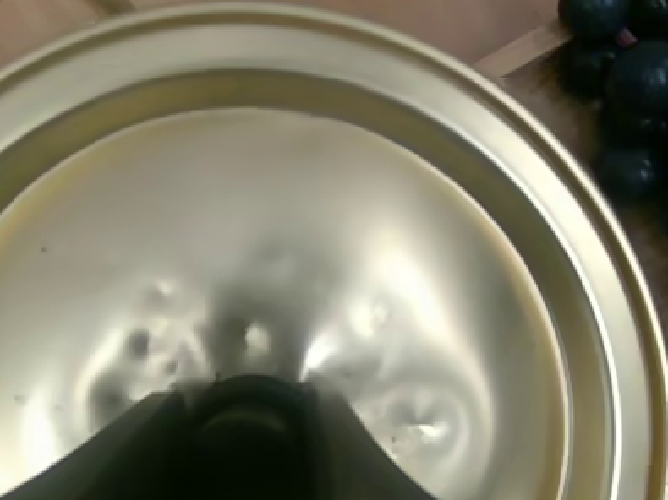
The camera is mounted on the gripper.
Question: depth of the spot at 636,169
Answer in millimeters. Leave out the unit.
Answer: 192

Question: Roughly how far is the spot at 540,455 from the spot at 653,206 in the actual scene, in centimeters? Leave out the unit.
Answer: 11.0

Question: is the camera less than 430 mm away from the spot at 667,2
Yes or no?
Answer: Yes.

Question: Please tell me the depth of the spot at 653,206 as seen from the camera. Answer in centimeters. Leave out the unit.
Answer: 21.5

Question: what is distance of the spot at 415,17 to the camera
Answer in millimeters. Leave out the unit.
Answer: 227

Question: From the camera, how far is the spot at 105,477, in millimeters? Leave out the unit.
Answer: 87

